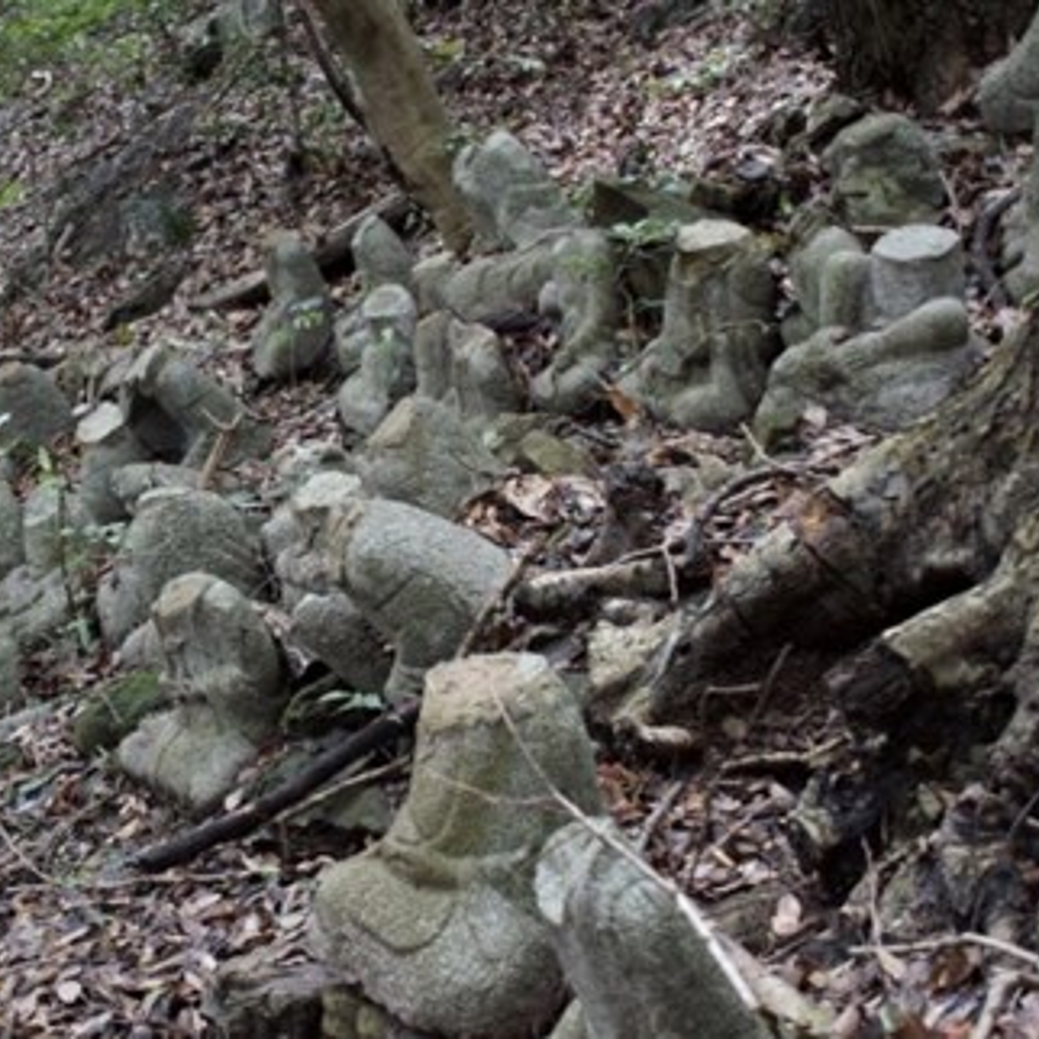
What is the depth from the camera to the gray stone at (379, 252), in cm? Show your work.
Opposite edges: (372, 215), (372, 288)
True size across the line of sight ≈ 33.4 cm
Apparent size = 288 - 215 = 73 px
Focal length ≈ 1670 px
Depth = focal length · true size / apparent size = 1670 · 33.4 / 73 = 764.1 cm
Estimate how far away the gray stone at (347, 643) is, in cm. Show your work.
Opposite edges: (292, 605), (388, 677)
True size across the line of sight ≈ 31.1 cm
Apparent size = √((388 - 292)² + (677 - 605)²) = 120 px
Depth = focal length · true size / apparent size = 1670 · 31.1 / 120 = 432.8 cm
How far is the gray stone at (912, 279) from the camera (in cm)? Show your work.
Opposite edges: (905, 225), (905, 315)
True size across the line of sight ≈ 25.8 cm
Apparent size = 315 - 225 = 90 px
Depth = focal length · true size / apparent size = 1670 · 25.8 / 90 = 478.7 cm
